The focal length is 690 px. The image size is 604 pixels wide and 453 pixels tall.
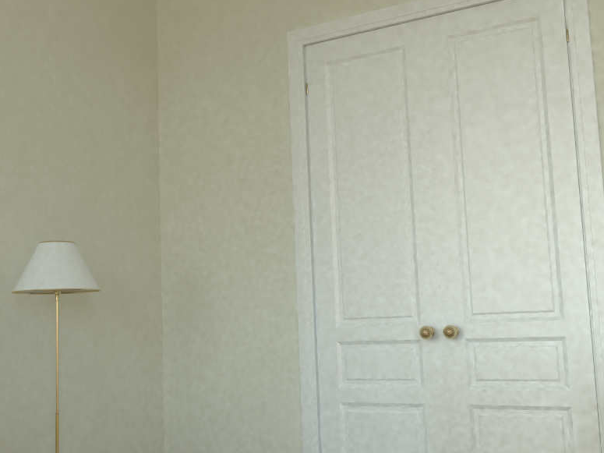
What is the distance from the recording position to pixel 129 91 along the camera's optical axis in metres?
4.23

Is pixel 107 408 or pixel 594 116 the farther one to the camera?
pixel 107 408

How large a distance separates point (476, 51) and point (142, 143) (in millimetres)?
2056

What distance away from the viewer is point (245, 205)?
13.4 ft

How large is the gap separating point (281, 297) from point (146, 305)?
864 mm

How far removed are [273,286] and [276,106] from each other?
3.45 ft

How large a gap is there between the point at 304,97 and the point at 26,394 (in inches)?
84.3

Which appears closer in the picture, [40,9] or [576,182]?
[576,182]

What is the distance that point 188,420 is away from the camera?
4137mm

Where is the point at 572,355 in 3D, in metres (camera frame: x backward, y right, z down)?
(-3.20, 1.26, 0.60)

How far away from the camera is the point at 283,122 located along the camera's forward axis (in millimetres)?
4031

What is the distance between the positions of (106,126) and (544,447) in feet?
9.52

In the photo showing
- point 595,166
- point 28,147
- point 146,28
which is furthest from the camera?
point 146,28

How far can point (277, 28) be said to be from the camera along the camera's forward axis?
411 centimetres

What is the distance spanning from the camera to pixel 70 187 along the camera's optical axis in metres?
3.72

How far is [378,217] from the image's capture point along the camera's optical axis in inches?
146

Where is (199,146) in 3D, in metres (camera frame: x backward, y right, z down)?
(-4.29, -0.64, -0.49)

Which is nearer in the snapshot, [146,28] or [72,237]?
[72,237]

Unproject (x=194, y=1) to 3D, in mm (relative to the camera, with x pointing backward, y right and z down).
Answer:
(-4418, -681, -1421)

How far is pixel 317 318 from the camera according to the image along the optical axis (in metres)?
3.82

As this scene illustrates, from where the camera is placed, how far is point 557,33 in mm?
3380

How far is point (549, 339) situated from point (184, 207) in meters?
2.27

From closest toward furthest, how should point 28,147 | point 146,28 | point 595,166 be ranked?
point 595,166, point 28,147, point 146,28
